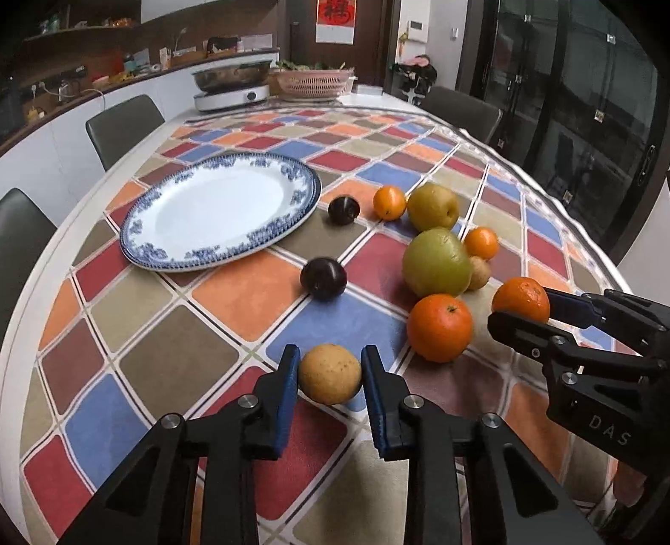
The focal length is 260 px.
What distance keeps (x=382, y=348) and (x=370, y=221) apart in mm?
128

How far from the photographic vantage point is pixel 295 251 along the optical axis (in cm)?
20.6

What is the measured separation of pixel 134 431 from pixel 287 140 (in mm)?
431

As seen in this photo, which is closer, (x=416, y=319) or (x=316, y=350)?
(x=316, y=350)

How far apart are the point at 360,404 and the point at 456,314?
72 mm

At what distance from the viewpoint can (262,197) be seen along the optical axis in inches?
10.01

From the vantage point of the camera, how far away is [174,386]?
0.404 ft

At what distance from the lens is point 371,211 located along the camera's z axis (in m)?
0.251

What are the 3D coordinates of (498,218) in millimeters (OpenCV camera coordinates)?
(202, -69, 275)

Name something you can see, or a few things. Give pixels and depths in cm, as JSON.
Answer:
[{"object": "orange", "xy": [521, 302], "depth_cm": 12.2}, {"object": "small tan fruit", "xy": [330, 374], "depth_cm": 9.8}]

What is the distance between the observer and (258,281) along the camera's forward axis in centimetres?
18.3

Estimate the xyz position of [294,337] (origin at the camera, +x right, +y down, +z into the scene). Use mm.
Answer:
(-25, 39, 154)

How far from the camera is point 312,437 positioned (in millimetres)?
113

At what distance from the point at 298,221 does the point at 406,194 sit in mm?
141

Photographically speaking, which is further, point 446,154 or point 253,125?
point 253,125

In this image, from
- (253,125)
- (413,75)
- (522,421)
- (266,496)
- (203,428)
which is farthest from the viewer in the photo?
(413,75)

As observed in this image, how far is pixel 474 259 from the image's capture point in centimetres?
17.9

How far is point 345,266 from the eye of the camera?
198 millimetres
